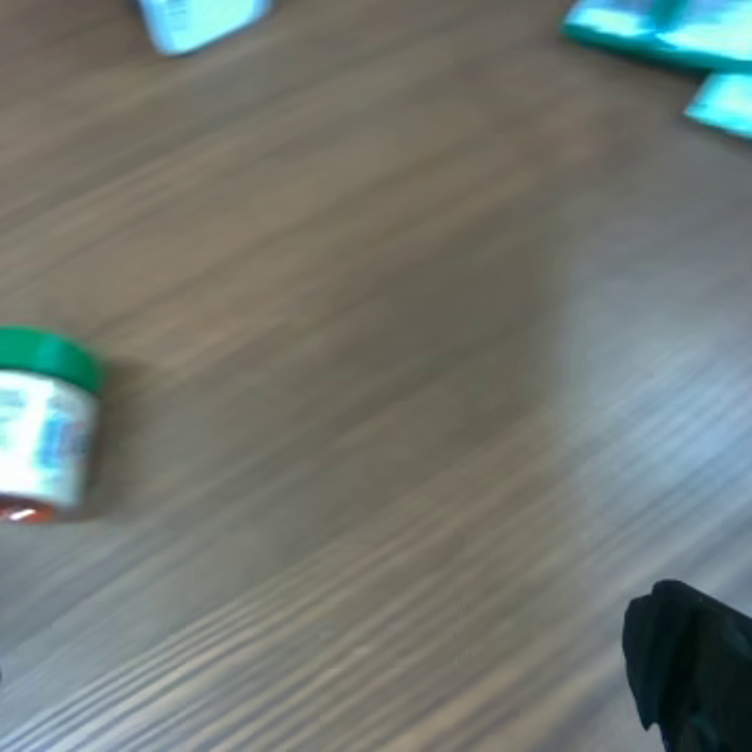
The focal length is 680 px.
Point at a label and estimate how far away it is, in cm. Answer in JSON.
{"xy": [19, 418], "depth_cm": 31.1}
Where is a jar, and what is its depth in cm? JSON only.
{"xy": [7, 473], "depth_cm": 30.2}
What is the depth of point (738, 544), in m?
0.363
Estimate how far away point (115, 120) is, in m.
0.469
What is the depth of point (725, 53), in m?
0.459
